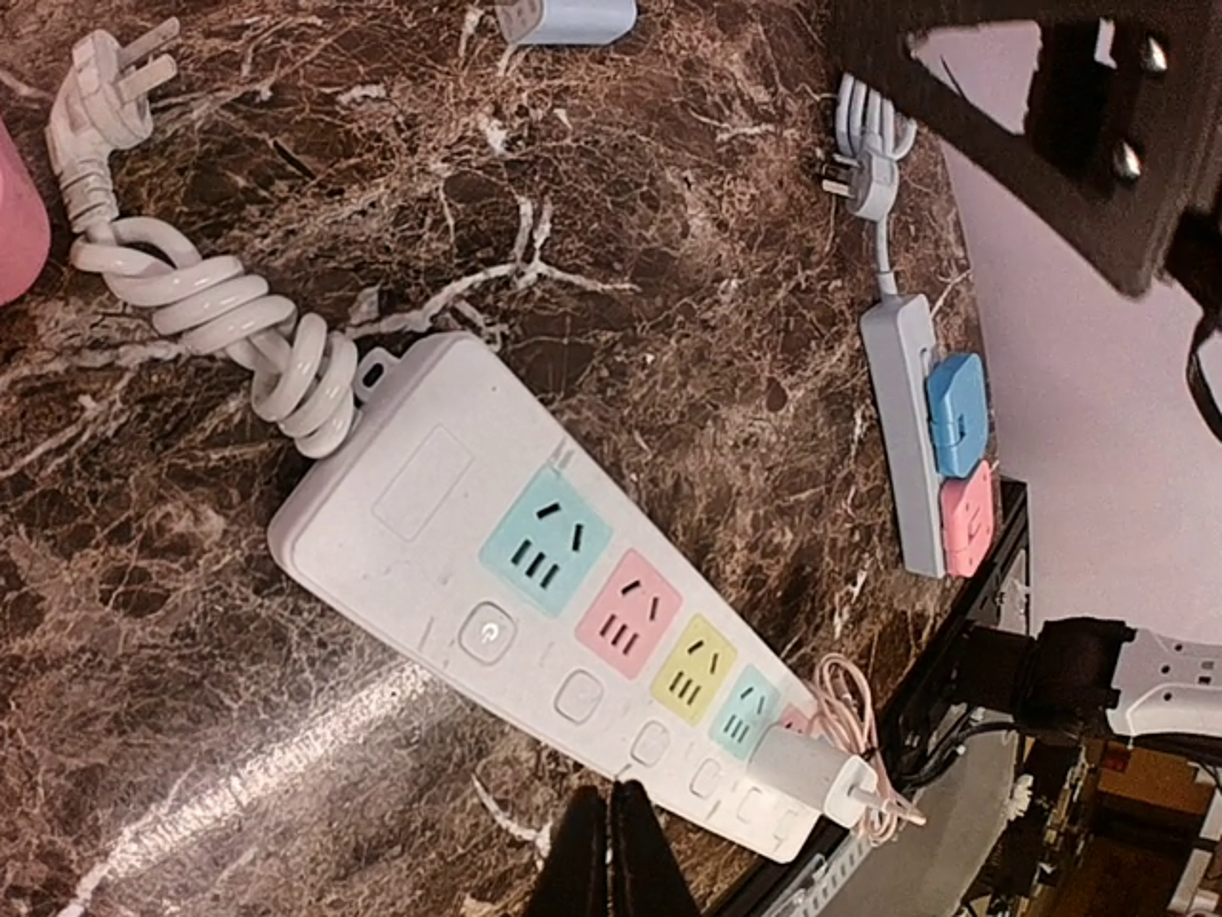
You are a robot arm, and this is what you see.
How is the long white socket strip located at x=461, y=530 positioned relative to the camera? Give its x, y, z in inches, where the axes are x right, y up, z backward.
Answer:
(-1.4, -0.7, -6.7)
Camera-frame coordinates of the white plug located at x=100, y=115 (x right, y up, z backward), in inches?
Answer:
(-4.5, 3.2, -4.2)
